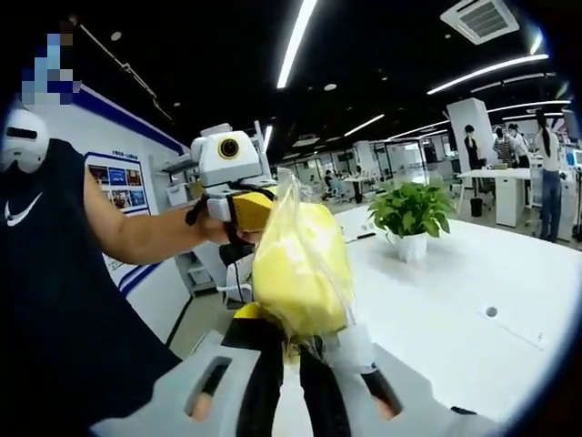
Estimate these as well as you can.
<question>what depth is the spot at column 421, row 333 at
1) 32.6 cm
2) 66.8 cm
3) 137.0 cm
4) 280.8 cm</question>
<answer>1)</answer>
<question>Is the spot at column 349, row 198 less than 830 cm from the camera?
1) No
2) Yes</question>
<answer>2)</answer>
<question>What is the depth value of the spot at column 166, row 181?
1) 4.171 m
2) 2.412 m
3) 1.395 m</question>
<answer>2)</answer>
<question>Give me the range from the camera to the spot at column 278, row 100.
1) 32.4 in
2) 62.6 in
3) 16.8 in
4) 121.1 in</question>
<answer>4)</answer>
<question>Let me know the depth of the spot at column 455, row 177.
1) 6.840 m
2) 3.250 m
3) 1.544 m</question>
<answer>2)</answer>
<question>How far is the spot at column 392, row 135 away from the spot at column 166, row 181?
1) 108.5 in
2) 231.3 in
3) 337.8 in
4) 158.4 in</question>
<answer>2)</answer>
